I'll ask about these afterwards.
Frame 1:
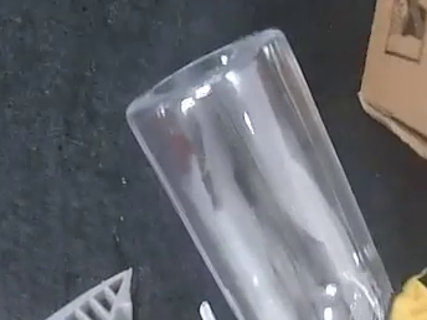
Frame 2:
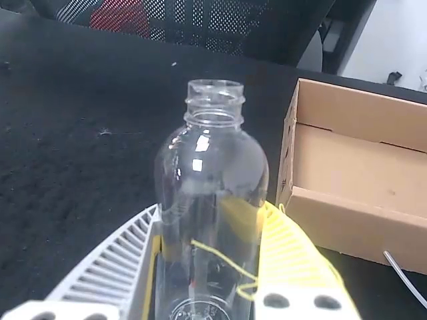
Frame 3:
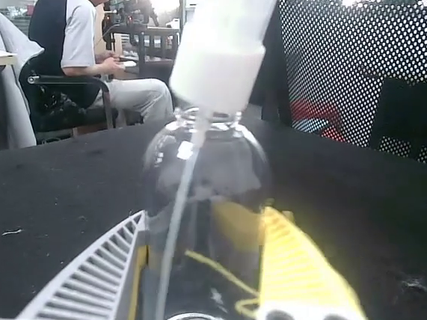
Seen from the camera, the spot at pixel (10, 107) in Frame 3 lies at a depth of 117.1 centimeters.
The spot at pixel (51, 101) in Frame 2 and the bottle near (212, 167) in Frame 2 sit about 28.4 centimeters from each other.
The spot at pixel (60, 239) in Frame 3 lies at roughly 21.7 centimeters from the camera.
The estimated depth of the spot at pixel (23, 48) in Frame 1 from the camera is 15.8 centimeters.
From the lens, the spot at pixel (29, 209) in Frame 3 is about 24.7 centimeters away.
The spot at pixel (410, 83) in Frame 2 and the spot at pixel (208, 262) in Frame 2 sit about 174.4 centimeters from each other.
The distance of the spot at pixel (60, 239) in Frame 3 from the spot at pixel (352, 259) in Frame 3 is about 18.8 centimeters.
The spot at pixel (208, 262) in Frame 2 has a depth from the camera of 10.1 centimeters.
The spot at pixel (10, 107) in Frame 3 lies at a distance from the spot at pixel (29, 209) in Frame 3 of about 111.5 centimeters.
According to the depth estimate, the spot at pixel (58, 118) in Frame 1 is 16.3 centimeters from the camera.
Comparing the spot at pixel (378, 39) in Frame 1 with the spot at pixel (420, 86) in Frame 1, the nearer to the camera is the spot at pixel (420, 86) in Frame 1.
